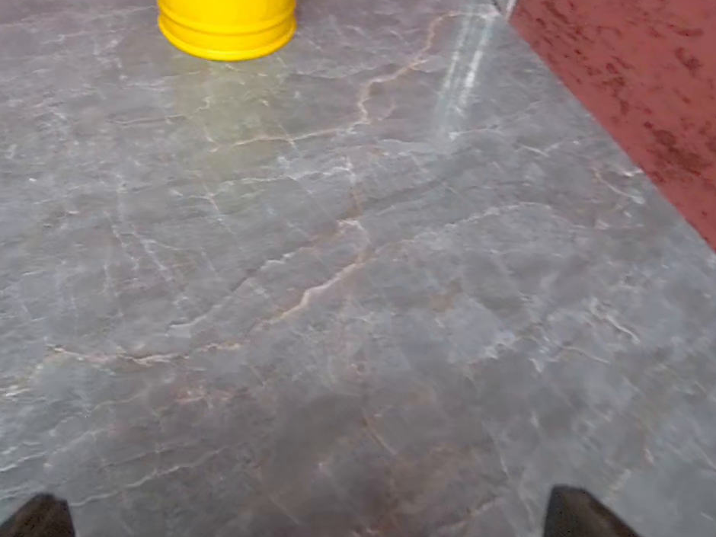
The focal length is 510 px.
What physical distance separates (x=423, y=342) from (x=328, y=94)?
161mm

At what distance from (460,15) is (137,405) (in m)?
0.339

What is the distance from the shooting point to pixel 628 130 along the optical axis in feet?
1.231

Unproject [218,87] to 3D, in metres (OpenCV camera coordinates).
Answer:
(-0.085, -0.102, 0.293)

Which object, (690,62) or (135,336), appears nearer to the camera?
(135,336)

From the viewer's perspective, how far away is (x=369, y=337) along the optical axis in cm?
21.3

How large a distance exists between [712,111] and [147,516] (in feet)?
1.163

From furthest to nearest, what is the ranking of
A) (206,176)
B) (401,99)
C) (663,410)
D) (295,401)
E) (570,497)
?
1. (401,99)
2. (206,176)
3. (663,410)
4. (295,401)
5. (570,497)

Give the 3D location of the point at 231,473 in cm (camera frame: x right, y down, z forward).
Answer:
(-4.4, 6.4, 17.3)

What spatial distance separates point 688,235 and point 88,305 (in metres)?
0.288

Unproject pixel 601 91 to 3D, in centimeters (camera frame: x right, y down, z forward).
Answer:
(17.5, -12.2, 39.1)

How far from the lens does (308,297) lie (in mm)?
219

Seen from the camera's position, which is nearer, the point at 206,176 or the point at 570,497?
the point at 570,497

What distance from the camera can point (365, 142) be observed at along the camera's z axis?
28.5cm

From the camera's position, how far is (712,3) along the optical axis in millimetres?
309

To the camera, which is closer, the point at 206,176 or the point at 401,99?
the point at 206,176

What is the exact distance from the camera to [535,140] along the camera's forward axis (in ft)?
1.011

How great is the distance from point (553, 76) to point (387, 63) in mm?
111

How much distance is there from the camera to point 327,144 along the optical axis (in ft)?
0.915

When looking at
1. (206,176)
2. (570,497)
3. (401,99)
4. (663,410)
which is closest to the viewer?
(570,497)

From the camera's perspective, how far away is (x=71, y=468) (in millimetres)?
163

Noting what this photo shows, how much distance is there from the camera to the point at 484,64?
349 mm

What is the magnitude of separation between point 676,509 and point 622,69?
0.923 feet
